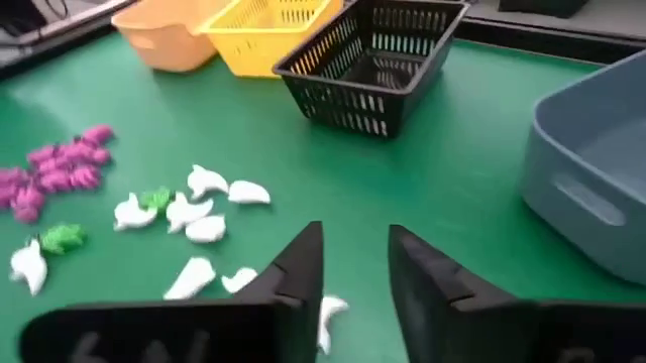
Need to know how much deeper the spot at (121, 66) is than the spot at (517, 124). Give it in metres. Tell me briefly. 0.173 meters more distance.
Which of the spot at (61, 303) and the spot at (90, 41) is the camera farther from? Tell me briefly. The spot at (90, 41).
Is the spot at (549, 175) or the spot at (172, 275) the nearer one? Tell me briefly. The nearer one is the spot at (549, 175).
